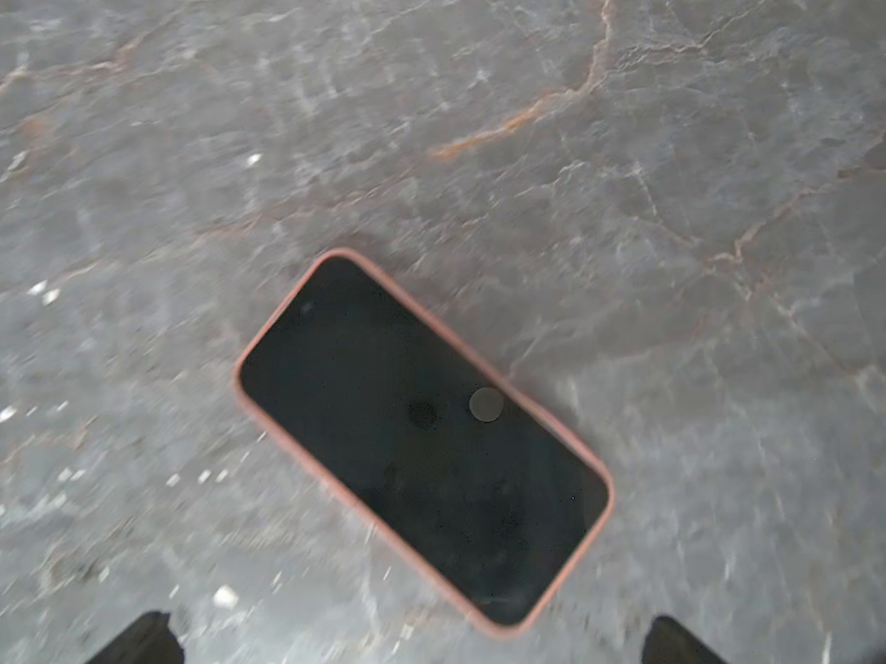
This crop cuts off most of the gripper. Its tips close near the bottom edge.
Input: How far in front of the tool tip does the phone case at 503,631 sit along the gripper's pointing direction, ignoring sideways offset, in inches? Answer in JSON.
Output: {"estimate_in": 2.3}
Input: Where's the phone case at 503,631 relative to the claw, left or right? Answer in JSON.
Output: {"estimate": "right"}
